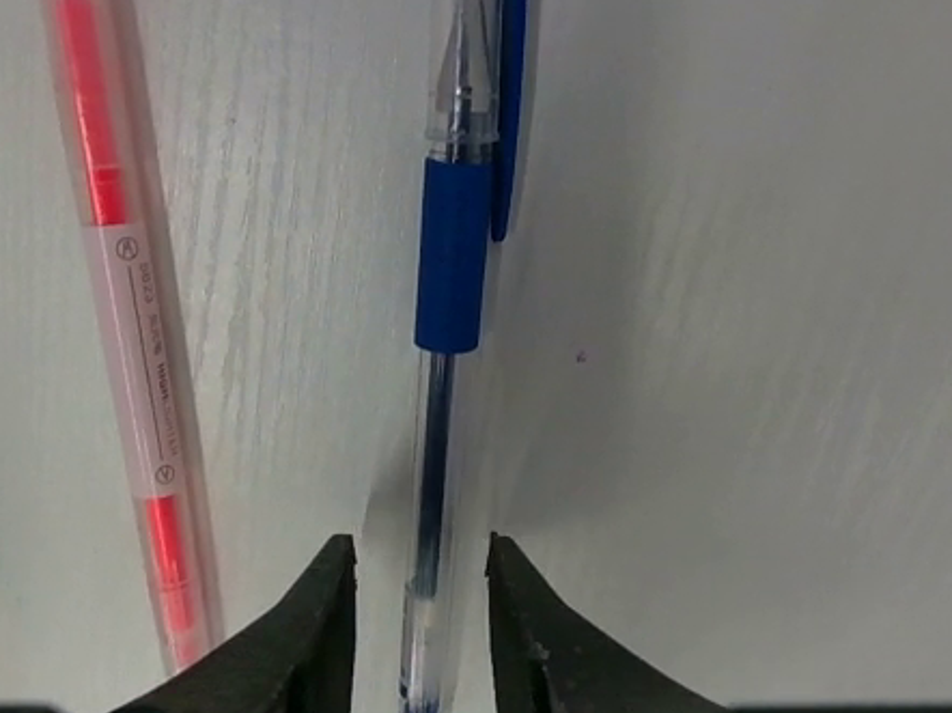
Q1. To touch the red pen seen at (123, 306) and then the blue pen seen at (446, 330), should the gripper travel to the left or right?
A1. right

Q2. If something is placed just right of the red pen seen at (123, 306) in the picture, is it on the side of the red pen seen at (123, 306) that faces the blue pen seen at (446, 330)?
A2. yes

